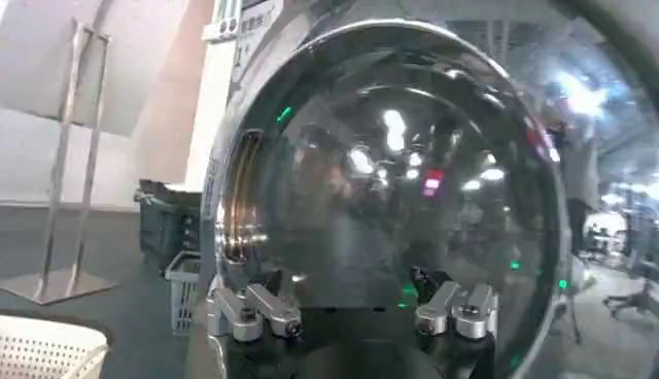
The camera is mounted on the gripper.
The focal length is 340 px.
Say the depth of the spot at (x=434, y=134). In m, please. Measured from the camera, the spot at (x=434, y=134) is 0.392 meters away.
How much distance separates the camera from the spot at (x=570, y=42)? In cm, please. The estimated depth of the spot at (x=570, y=42) from the camera is 28.9 centimeters.
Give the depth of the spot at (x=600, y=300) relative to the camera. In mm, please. Looking through the camera, the spot at (x=600, y=300) is about 263 millimeters away.
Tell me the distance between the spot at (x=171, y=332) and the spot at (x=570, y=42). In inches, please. Between the spot at (x=171, y=332) and the spot at (x=570, y=42), the distance is 52.4 inches.
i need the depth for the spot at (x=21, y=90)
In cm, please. From where the picture was taken, the spot at (x=21, y=90) is about 118.2 centimeters away.
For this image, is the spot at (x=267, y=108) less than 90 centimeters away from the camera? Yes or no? Yes
